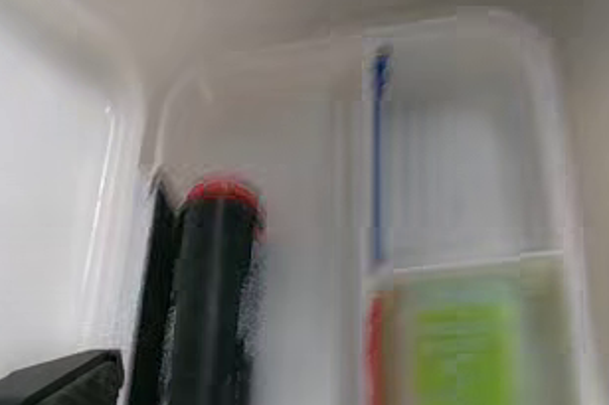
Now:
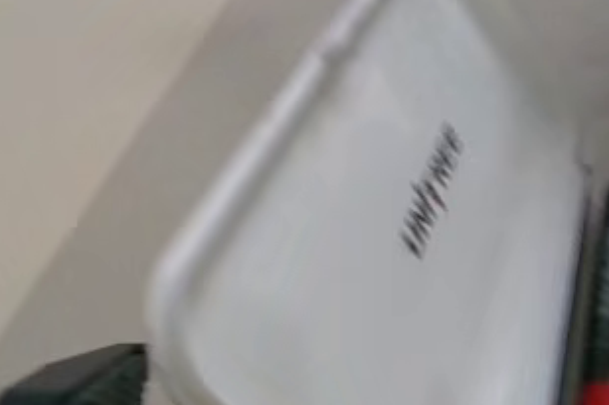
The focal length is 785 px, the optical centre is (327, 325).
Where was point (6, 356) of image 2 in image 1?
out of view
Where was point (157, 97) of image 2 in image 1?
out of view
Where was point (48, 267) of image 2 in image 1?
out of view
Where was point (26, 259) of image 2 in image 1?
out of view
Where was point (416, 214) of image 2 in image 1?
out of view
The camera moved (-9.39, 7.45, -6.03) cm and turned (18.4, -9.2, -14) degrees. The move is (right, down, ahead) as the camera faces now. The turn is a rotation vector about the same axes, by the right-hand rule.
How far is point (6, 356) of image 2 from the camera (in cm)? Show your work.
Match in image 1: out of view, so can't triangulate
Depth by eye ≈ 29.3 cm
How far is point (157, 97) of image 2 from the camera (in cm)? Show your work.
Match in image 1: out of view, so can't triangulate
Depth by eye ≈ 44.2 cm
